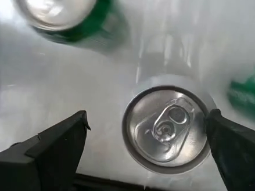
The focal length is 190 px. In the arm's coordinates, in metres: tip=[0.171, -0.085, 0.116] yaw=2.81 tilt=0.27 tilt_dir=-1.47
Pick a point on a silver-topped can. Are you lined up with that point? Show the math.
Silver-topped can: at (166, 127)
Where the gripper would land: (147, 119)
Offset right in the picture: about 0.011 m
Offset up in the picture: about -0.006 m
Picture right, in the arm's axes = (cos(yaw), sin(yaw)) = (cos(2.81), sin(2.81)) = (-0.946, 0.326)
Picture up, in the arm's axes = (-sin(yaw), cos(yaw)) = (-0.326, -0.946)
Move = offset right * picture right + offset up * picture up = 0.011 * (-0.946, 0.326) + (-0.006) * (-0.326, -0.946) = (-0.008, 0.009) m
Target = tip + move = (0.171, -0.085) + (-0.008, 0.009) = (0.163, -0.076) m
Distance to move = sqrt((-0.008)^2 + 0.009^2) = 0.012 m
Lined up (within 0.02 m)? 0.012 < 0.02, so yes
